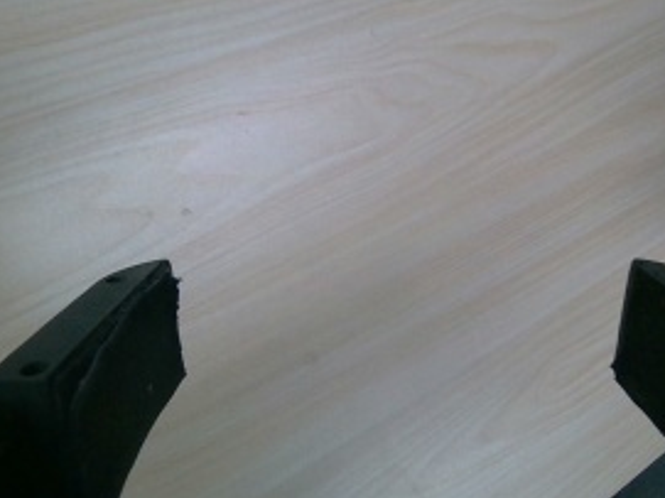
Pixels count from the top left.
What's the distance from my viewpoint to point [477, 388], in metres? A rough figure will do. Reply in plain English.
Seen from the camera, point [477, 388] lies at a depth of 0.27 m.
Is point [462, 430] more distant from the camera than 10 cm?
Yep
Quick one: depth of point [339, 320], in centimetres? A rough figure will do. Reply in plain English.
Along the camera's viewing axis, point [339, 320] is 25 cm out.
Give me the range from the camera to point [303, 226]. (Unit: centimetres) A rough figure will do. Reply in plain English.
Point [303, 226] sits 25 cm from the camera.
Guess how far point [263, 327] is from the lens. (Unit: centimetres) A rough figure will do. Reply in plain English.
Measured from the camera, point [263, 327] is 24 cm away.
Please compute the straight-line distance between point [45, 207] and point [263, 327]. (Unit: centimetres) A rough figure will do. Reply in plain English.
Between point [45, 207] and point [263, 327], the distance is 10 cm.
